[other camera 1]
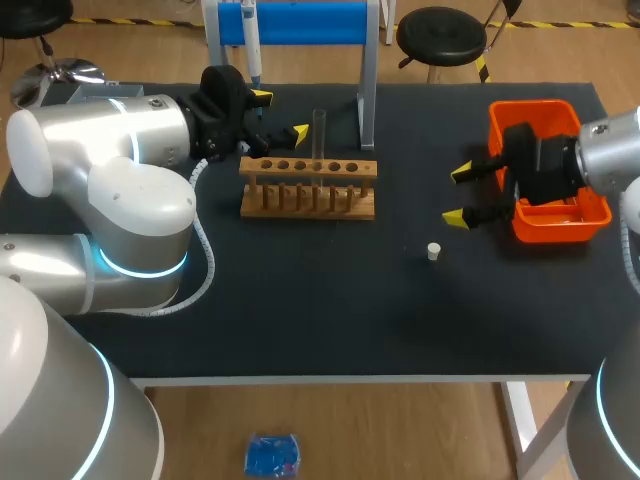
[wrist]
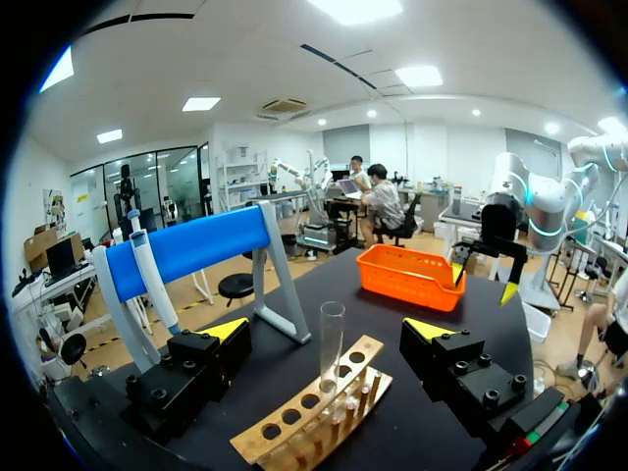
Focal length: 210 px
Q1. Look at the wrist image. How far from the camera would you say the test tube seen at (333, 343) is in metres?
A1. 0.18

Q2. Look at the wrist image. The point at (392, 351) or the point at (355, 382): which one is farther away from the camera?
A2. point at (392, 351)

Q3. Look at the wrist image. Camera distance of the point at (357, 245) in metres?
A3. 3.09

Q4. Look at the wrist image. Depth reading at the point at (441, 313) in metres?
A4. 0.43

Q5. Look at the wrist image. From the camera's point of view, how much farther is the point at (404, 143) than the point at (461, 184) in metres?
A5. 0.61

